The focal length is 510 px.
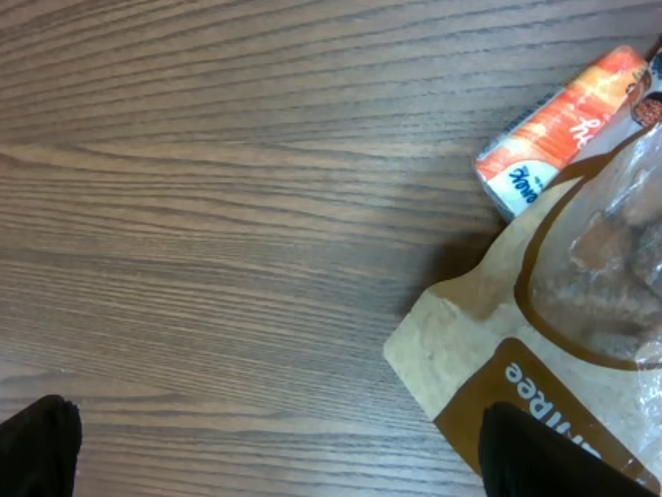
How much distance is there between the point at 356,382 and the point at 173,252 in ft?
0.445

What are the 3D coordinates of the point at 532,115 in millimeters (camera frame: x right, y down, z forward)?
(87, -58, 227)

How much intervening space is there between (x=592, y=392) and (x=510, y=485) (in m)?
0.121

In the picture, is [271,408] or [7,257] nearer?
[271,408]

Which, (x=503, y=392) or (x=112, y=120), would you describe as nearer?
(x=503, y=392)

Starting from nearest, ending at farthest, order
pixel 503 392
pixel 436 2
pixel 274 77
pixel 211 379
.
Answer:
pixel 503 392 < pixel 436 2 < pixel 274 77 < pixel 211 379

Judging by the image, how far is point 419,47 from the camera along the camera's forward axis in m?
0.252

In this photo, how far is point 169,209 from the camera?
0.305 meters

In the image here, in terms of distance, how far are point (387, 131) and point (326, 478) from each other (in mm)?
212

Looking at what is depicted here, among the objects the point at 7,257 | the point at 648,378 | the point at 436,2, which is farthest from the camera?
the point at 7,257

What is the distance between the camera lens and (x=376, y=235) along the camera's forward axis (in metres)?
0.277

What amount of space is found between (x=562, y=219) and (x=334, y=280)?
121 millimetres

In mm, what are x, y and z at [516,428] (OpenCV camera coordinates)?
(29, 29, 84)

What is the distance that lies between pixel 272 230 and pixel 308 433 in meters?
0.127

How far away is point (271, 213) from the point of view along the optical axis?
0.289 m

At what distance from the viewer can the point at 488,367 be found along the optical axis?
0.721 feet

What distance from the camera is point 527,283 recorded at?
215mm

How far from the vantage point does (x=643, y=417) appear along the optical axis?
0.591 ft

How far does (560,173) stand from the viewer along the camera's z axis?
228 mm

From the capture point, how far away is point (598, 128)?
22.0cm

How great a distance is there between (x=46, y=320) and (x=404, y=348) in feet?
0.843

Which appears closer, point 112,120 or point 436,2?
point 436,2

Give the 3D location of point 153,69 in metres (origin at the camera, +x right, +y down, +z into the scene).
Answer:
(-0.104, -0.105, 0.289)
